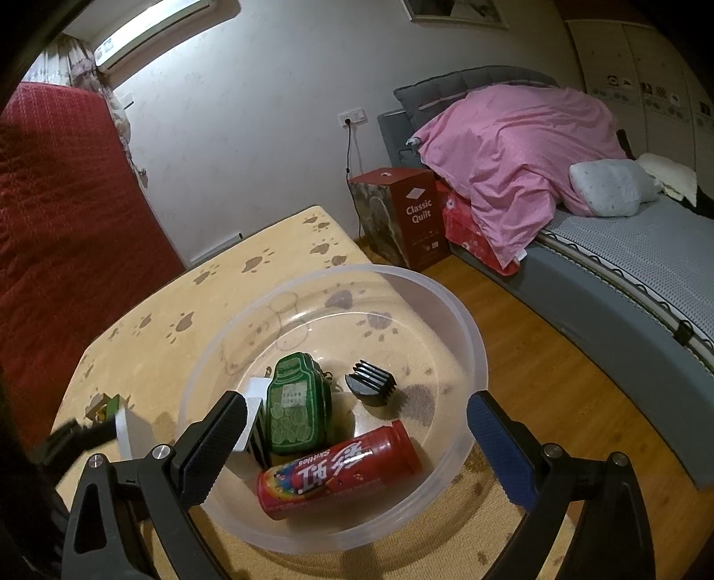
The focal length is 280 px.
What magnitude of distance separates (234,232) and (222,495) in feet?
5.765

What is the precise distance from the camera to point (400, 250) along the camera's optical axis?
1447 mm

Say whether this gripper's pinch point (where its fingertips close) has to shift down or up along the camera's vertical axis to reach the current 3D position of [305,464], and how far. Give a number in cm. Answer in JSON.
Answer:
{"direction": "down", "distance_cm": 4.3}

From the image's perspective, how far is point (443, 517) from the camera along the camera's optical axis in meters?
0.111

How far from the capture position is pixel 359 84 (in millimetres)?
1303

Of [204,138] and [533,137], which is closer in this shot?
[533,137]

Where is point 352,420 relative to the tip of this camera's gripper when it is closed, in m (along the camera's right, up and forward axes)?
(-0.005, -0.033, 0.045)

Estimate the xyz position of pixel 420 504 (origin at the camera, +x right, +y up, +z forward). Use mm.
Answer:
(27, -82, 97)

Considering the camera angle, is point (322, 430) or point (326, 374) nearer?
point (322, 430)

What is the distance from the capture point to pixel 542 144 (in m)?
0.725

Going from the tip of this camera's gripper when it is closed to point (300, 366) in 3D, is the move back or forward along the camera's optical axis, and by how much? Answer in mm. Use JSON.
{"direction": "forward", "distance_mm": 42}

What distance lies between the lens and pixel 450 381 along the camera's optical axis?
0.173 metres

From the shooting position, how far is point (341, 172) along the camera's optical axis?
5.275ft

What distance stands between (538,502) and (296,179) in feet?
5.920

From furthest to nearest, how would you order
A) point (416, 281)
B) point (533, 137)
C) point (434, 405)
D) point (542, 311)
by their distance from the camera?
point (542, 311) > point (533, 137) > point (416, 281) > point (434, 405)

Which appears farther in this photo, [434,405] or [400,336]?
[400,336]

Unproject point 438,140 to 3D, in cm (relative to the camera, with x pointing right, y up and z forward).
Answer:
(41.6, 90.0, 117.6)

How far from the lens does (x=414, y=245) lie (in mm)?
1406

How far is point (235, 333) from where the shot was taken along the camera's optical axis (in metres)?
0.243

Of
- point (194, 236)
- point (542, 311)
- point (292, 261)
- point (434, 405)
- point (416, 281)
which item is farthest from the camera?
point (194, 236)

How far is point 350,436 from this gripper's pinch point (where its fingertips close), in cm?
5.6

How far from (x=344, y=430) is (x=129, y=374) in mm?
367

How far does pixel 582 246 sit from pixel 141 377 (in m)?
1.163

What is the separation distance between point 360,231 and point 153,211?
1.440 m

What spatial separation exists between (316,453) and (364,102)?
6.226ft

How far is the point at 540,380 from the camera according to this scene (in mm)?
797

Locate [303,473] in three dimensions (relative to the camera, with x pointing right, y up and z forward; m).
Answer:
(-0.029, -0.083, 0.125)
